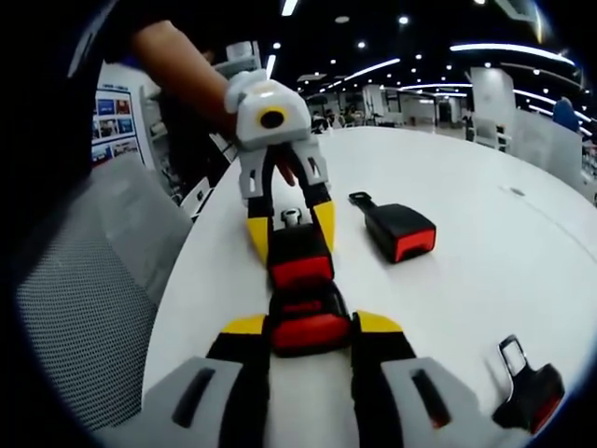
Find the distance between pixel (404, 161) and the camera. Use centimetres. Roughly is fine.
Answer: About 44 cm.
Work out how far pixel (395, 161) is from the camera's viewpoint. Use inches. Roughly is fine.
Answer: About 17 in.
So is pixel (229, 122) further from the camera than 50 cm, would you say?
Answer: No.
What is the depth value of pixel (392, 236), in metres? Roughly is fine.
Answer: About 0.15 m.
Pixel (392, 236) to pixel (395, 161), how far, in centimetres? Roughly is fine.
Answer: About 37 cm.
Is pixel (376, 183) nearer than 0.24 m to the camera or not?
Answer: No.
